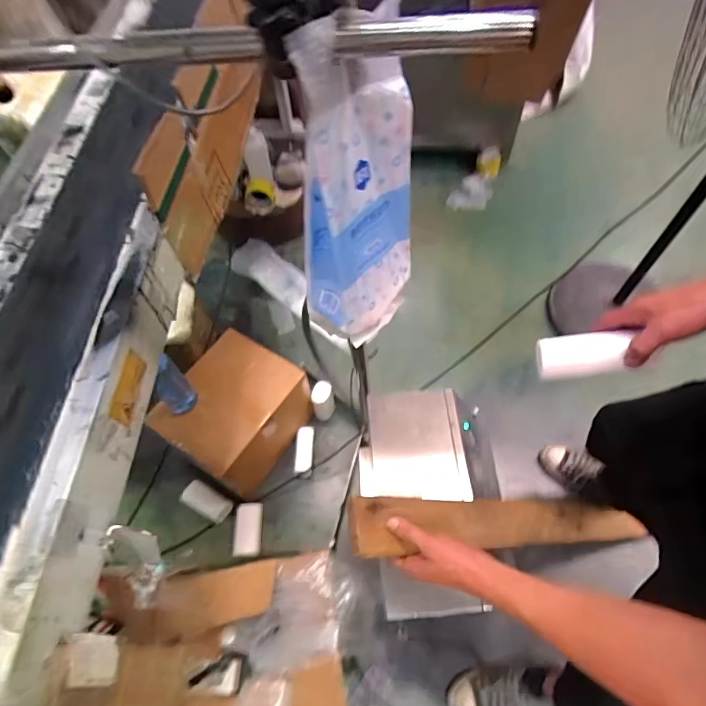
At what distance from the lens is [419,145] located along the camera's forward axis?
1.957 meters

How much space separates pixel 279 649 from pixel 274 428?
54.4cm

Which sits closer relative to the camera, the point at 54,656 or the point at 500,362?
the point at 54,656

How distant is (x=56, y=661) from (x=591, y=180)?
2.478 meters

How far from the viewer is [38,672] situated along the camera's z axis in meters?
0.436

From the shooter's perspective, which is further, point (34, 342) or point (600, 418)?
point (600, 418)

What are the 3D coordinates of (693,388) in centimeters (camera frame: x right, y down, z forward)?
(51.6, 5.5, 65.8)

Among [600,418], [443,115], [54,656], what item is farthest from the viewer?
[443,115]

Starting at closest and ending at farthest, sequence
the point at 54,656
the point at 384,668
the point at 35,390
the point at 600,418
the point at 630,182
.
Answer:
the point at 54,656 → the point at 35,390 → the point at 600,418 → the point at 384,668 → the point at 630,182

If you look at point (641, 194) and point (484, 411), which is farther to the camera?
point (641, 194)

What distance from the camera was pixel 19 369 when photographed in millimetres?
592

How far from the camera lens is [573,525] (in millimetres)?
813

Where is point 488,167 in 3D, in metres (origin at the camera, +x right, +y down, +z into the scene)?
(0.616, -0.822, 2.086)

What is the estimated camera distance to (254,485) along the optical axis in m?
1.203

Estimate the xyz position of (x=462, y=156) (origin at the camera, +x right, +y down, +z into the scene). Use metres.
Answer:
(0.485, -0.842, 2.033)

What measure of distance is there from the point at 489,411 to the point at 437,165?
117.9 centimetres

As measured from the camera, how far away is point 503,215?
7.127 feet

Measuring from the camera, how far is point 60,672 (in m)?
0.455

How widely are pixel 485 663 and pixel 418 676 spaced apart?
6.70 inches

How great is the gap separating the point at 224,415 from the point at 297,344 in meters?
0.489

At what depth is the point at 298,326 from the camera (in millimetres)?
1625

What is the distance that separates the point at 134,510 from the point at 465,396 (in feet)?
3.286

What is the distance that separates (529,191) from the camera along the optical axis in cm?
215.0
